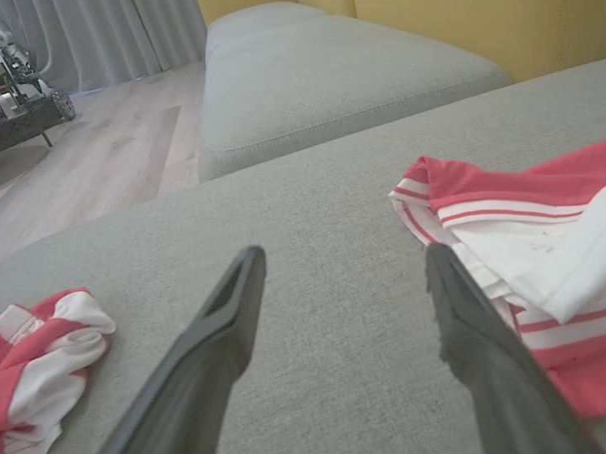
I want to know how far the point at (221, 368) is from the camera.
8.0 cm

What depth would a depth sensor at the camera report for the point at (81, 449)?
22.1 cm

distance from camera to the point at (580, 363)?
17.1 cm

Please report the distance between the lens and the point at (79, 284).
34.8 cm

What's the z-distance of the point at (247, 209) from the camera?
36.7 cm

